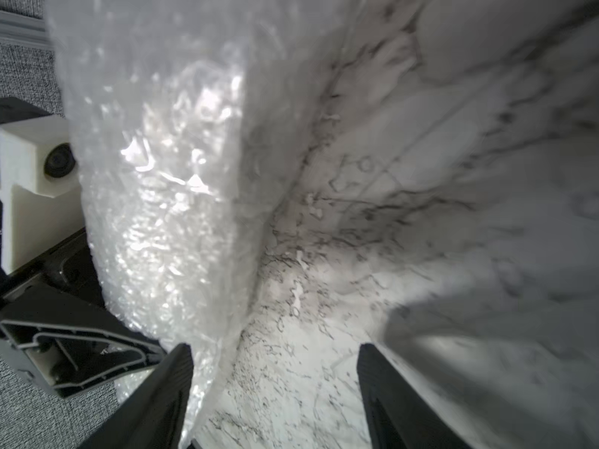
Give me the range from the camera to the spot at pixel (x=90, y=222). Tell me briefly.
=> Measured from the camera, the spot at pixel (x=90, y=222) is 9.5 centimeters away.
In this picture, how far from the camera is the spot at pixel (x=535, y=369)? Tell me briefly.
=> In camera coordinates, the spot at pixel (x=535, y=369) has a depth of 7.4 centimeters.
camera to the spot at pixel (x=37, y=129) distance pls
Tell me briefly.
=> Measured from the camera, the spot at pixel (x=37, y=129) is 10.2 centimeters away.
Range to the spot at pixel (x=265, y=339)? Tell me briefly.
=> The spot at pixel (x=265, y=339) is at a depth of 16.2 centimeters.
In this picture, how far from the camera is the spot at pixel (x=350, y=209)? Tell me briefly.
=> The spot at pixel (x=350, y=209) is at a depth of 10.1 centimeters.
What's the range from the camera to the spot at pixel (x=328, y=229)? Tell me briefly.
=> In camera coordinates, the spot at pixel (x=328, y=229) has a depth of 11.1 centimeters.
